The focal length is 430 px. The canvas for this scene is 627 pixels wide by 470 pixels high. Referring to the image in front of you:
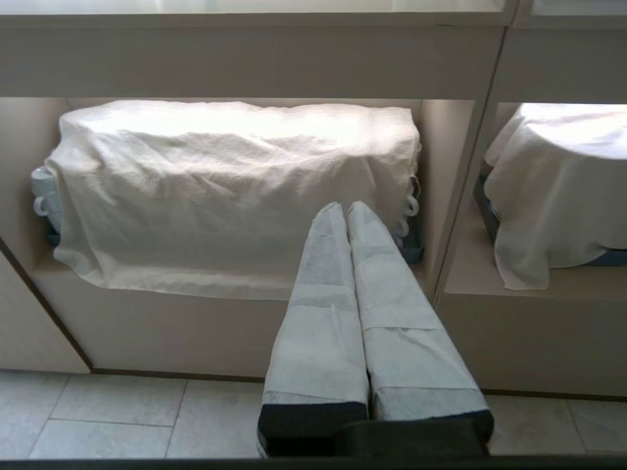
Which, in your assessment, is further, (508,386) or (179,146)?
(508,386)

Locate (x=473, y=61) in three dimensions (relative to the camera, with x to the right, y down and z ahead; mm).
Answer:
(195, -211, 520)

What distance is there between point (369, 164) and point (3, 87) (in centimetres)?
57.0

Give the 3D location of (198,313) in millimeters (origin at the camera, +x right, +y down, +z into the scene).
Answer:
(-248, 170, 919)

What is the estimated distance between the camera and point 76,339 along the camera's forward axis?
1.034 meters

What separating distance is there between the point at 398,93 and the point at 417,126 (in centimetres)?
39.9

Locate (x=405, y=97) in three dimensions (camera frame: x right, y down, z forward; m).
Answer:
(0.121, -0.179, 0.559)

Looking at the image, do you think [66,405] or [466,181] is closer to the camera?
[466,181]

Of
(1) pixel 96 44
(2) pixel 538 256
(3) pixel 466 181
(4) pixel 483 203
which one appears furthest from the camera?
(4) pixel 483 203

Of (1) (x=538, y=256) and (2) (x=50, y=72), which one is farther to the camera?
(1) (x=538, y=256)

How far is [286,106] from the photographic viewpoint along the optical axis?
36.78 inches

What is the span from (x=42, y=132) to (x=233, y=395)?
75.7 cm

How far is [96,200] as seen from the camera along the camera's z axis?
0.843 m

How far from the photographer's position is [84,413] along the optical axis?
1.078 m

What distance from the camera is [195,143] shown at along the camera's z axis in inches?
33.58

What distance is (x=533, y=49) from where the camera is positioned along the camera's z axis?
20.00 inches

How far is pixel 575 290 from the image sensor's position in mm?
827

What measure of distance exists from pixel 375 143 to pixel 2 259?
757 millimetres

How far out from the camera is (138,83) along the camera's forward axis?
1.847 feet

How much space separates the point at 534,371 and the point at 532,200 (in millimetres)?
443

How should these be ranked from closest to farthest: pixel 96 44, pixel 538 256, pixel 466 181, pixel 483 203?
pixel 96 44, pixel 466 181, pixel 538 256, pixel 483 203

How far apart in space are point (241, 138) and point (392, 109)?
320mm

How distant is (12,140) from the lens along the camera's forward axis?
2.628 feet
